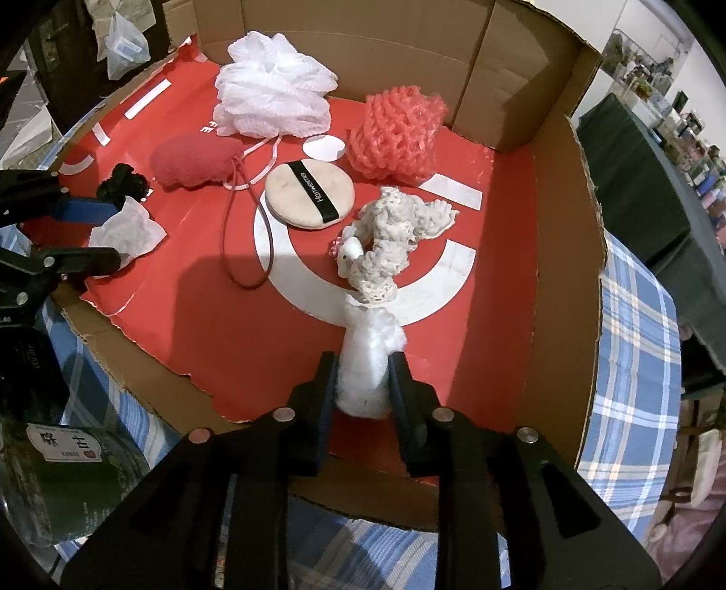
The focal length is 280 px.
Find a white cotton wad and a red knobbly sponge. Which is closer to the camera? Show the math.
White cotton wad: pixel (374, 335), depth ≈ 11.1 cm
Red knobbly sponge: pixel (394, 138), depth ≈ 13.9 cm
Compare the depths: 11.1 < 13.9
Closer: white cotton wad
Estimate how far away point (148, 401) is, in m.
0.079
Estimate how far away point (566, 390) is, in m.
0.073
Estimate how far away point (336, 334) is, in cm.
13.5
